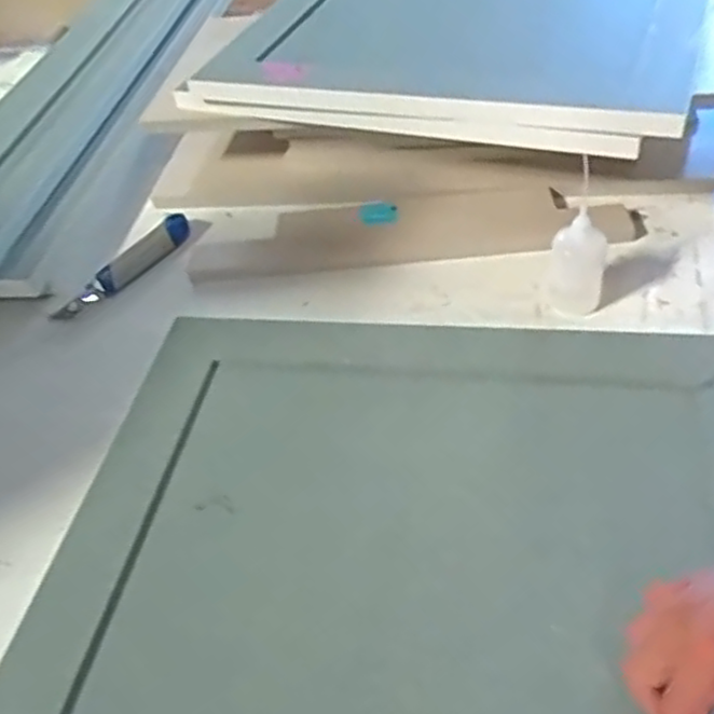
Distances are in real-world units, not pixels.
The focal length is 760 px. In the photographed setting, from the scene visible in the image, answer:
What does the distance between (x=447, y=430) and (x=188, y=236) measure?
1.484 feet

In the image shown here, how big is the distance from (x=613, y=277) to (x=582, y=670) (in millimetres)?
421

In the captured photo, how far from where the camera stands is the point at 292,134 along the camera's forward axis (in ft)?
3.084

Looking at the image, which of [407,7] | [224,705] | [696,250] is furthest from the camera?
[407,7]

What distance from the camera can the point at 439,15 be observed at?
1.113m

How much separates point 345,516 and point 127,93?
2.724 ft

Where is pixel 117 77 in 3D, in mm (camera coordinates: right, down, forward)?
(-366, -427, 1156)

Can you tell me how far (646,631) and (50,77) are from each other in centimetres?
110.2

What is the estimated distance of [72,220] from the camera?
923 millimetres

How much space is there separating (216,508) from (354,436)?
0.126m

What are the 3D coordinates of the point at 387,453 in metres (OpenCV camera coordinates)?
(0.025, 0.079, 0.618)

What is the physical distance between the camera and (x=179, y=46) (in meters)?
1.292

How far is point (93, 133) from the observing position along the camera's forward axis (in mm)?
1045

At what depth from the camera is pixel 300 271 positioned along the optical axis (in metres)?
0.842

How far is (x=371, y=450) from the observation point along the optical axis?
620 mm

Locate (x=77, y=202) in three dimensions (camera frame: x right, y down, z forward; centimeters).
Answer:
(-34.9, -19.3, 94.7)

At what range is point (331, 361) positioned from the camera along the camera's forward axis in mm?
723

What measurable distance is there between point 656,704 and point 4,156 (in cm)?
92.2

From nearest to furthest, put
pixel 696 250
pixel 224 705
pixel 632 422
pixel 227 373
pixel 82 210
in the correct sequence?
pixel 224 705, pixel 632 422, pixel 227 373, pixel 696 250, pixel 82 210

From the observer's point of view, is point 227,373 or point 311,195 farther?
point 311,195

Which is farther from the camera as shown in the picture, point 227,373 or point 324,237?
point 324,237

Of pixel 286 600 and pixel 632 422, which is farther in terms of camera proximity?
pixel 632 422

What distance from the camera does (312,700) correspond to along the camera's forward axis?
0.496 metres
